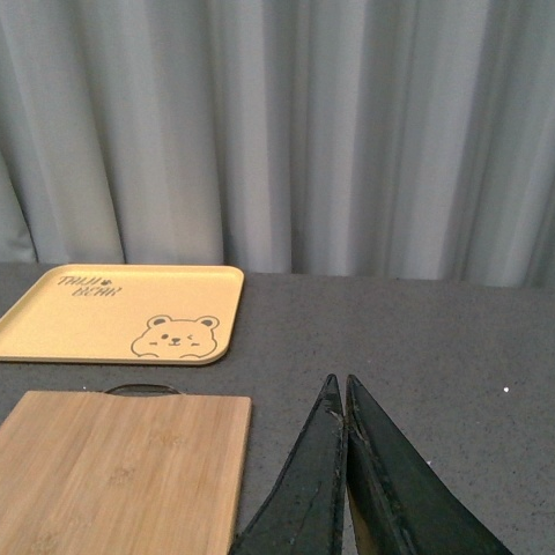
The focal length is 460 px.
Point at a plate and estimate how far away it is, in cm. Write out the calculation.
Location: (88, 312)
Opposite edges: (7, 312), (234, 316)
Size in pixels = sqrt((234 - 7)^2 + (316 - 312)^2) = 227 px
Real size ≈ 31.1 cm
Depth = focal length * real size / size in pixels = 460 * 31.1 / 227 = 63.0 cm
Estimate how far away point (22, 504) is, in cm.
37.3
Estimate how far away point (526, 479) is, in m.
0.409
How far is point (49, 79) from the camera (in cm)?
58.5
